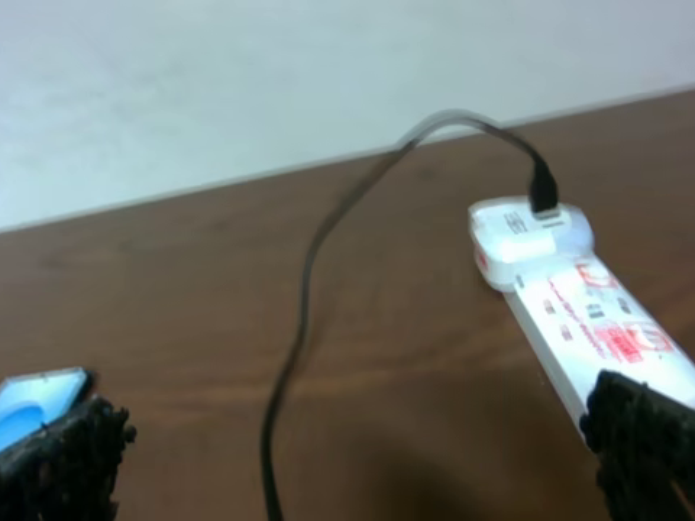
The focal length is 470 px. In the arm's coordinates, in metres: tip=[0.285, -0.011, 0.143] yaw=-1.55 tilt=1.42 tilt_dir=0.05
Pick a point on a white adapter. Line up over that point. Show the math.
White adapter: pixel (592, 332)
Going straight down, the gripper lands: below the picture
Error right in the picture ≈ 0.121 m
Error up in the picture ≈ 0.136 m
Picture right, in the arm's axes = (cos(yaw), sin(yaw)) = (cos(-1.55), sin(-1.55)) = (0.021, -1.000)
Picture up, in the arm's axes = (-sin(yaw), cos(yaw)) = (1.000, 0.021)
Move = error right × picture right + error up × picture up = 0.121 × (0.021, -1.000) + 0.136 × (1.000, 0.021) = (0.139, -0.118) m
Goal = tip + move = (0.285, -0.011) + (0.139, -0.118) = (0.424, -0.129) m
Distance to move = √(0.139² + (-0.118)²) = 0.182 m
Lined up already (within 0.02 m)? 0.182 ≥ 0.02, so no
